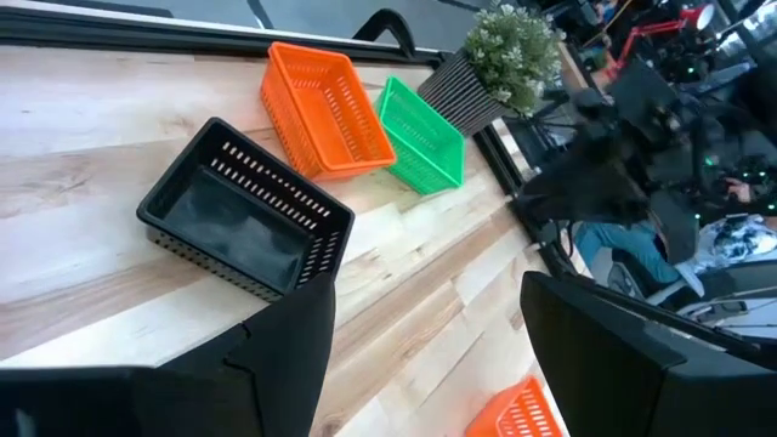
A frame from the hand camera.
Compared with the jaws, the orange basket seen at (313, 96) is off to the left.
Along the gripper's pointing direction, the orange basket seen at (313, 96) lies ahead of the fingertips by 43.4 centimetres.
